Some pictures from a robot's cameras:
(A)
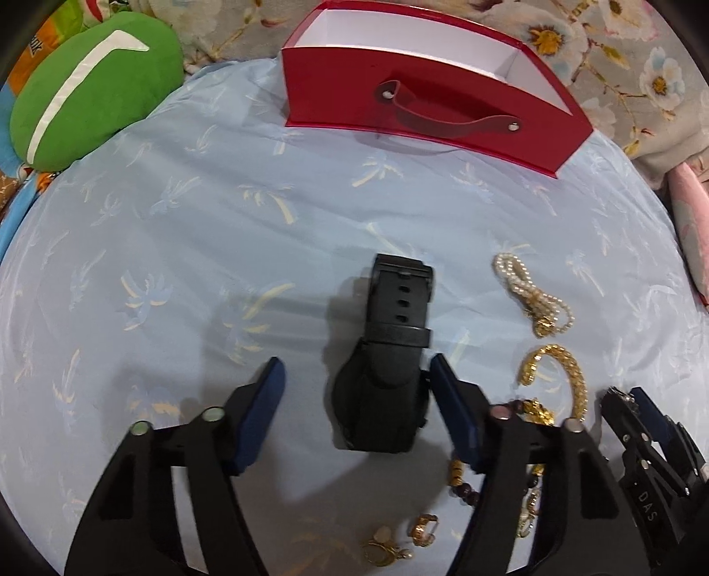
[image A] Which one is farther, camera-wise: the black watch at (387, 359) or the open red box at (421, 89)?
open red box
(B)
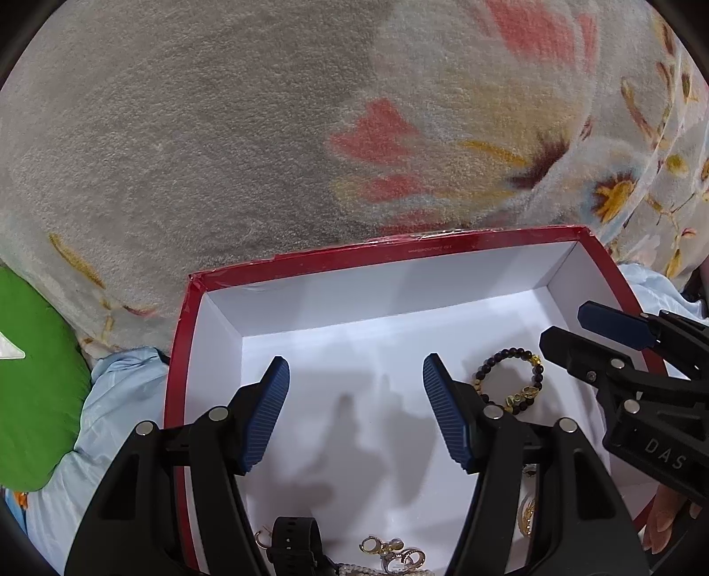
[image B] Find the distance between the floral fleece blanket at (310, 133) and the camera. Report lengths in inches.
4.6
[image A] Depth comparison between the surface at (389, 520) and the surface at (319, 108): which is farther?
surface at (319, 108)
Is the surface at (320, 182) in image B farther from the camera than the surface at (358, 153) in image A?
No.
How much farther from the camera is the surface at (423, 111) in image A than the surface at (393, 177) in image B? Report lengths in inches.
2.6
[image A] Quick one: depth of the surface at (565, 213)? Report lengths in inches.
8.5
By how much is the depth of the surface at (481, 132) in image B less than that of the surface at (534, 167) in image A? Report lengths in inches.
5.0
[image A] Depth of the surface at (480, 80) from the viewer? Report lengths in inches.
6.5
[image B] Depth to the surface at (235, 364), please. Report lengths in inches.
8.0
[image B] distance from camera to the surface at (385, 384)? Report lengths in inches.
7.9
